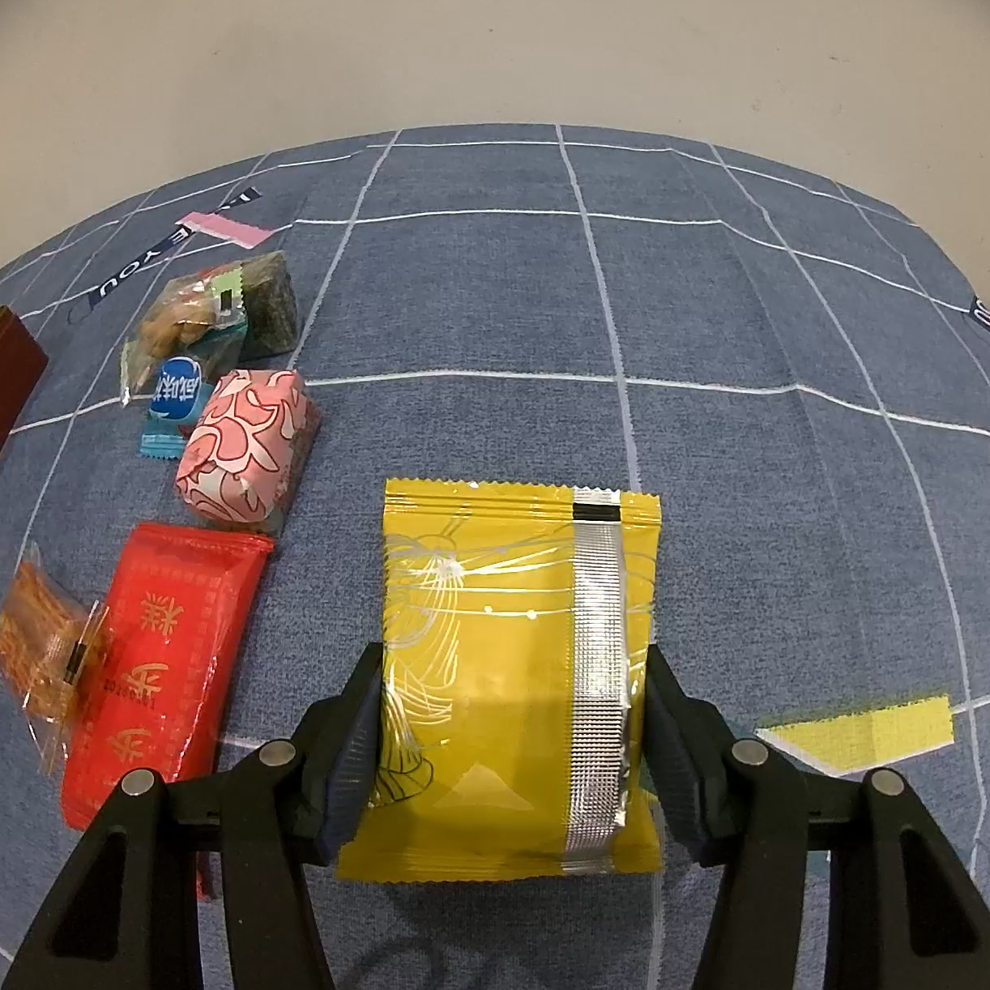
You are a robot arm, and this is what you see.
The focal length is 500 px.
If you extend the line from the red packet @ 181,591 through the yellow packet @ 519,591 beyond the yellow packet @ 519,591, does it keep heading right or left horizontally?

Right.

Would a gripper moving from the red packet @ 181,591 to the yellow packet @ 519,591 need to go rightward in the frame?

Yes.

